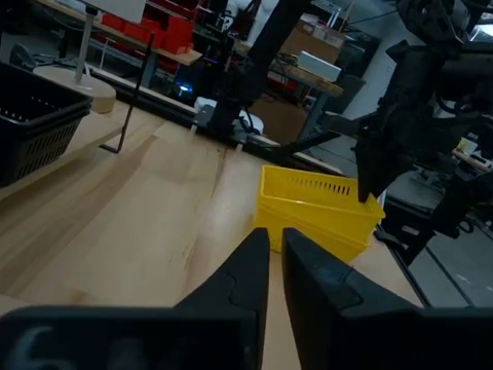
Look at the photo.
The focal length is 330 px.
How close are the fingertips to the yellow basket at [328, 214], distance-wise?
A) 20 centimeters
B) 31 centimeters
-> B
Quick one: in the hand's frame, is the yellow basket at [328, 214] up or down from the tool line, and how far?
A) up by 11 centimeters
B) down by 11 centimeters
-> B
